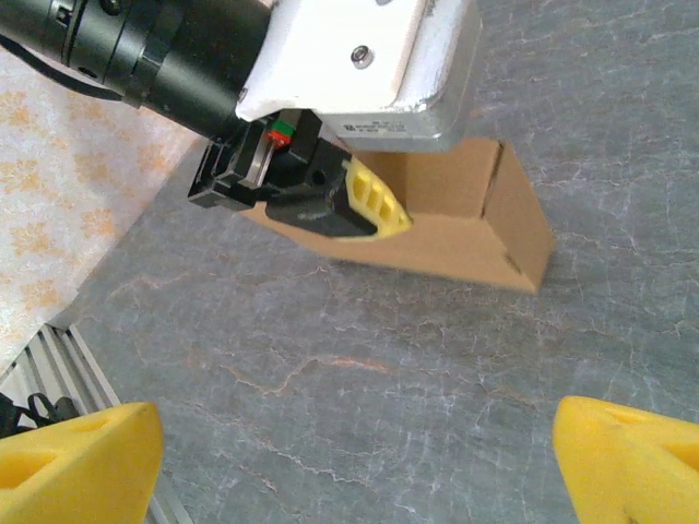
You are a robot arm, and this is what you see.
distance camera pixel (142, 124)
Report lengths in metres. No need to be exact. Just the number.
=> 0.71
What's the camera's distance to pixel (448, 234), in metres? No need to be exact. Just the number.
=> 0.22
Compared with pixel (551, 142), is pixel (121, 108) closer to the camera?
=> No.
checking depth order, pixel (24, 167) or pixel (474, 499) nearer the camera?
=> pixel (474, 499)
depth from camera for pixel (464, 352)
Report lengths in metres. No need to be exact. Just the number.
=> 0.31
Checking: how far is pixel (448, 234) from pixel (142, 124), in metres? No need to be exact. Just the number.
=> 0.67
